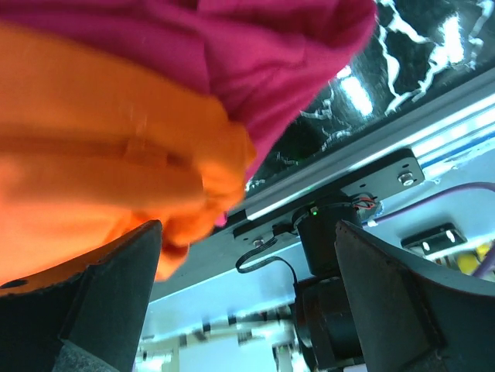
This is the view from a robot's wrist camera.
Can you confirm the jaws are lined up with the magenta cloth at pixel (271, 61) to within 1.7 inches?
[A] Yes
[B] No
B
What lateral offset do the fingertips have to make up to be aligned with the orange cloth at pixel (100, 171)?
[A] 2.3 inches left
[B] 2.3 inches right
A
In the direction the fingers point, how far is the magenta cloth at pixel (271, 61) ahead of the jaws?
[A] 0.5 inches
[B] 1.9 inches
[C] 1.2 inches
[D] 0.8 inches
B
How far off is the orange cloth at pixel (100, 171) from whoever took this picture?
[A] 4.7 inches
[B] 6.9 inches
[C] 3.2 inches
A
